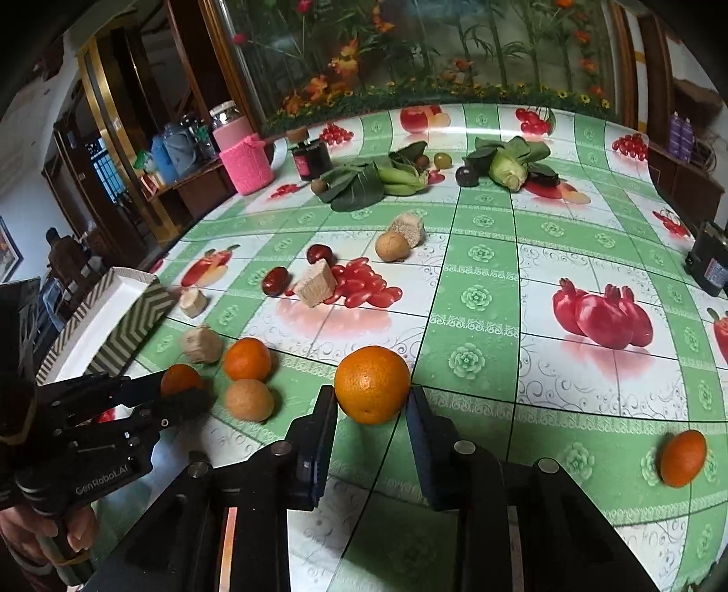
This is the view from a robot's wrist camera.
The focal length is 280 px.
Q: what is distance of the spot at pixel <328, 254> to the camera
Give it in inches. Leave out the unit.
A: 9
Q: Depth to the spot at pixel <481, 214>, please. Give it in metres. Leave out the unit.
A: 0.24
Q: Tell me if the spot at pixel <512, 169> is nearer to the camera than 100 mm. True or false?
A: False
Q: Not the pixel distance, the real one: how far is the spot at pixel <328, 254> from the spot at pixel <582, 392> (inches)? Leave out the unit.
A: 8
